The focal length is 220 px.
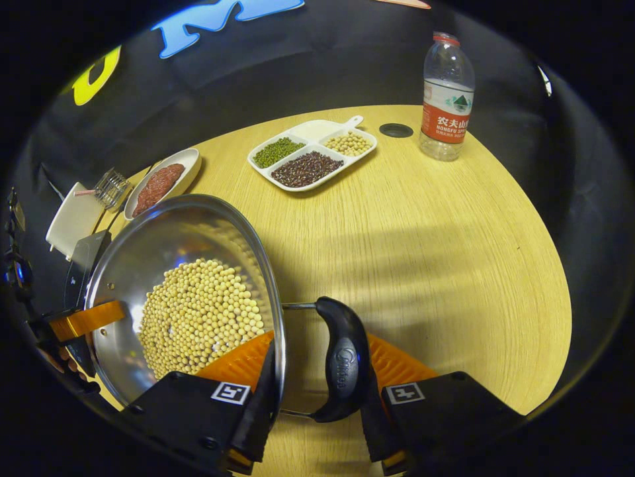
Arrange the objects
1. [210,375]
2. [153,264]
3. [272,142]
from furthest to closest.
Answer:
[272,142] > [153,264] > [210,375]

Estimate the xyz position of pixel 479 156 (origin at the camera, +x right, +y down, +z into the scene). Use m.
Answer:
(0.236, -0.137, 0.221)

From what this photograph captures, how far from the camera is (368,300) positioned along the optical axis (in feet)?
0.513

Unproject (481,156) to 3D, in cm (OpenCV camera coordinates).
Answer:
(23.8, -13.7, 22.0)

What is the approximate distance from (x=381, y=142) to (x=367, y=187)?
0.117 metres

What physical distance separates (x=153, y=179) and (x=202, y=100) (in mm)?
254

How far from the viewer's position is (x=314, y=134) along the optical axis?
11.90 inches

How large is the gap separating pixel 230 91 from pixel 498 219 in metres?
0.569

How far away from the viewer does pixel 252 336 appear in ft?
0.510

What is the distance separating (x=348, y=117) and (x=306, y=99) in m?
0.125

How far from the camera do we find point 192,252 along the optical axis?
20.4 cm

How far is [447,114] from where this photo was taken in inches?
6.58

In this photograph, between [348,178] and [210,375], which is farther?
[348,178]

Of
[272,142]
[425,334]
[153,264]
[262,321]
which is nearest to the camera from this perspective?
[425,334]

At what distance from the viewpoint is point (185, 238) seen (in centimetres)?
19.6

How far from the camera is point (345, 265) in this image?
17.9 cm

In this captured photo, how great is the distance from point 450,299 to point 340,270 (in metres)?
0.098

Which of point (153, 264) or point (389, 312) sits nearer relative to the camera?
point (389, 312)

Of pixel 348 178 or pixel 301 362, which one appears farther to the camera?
pixel 348 178

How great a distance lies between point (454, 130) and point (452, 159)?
51 mm

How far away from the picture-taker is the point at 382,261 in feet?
0.568

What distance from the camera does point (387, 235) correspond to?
0.612 ft

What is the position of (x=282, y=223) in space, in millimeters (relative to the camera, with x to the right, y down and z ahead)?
(-37, -18, 224)
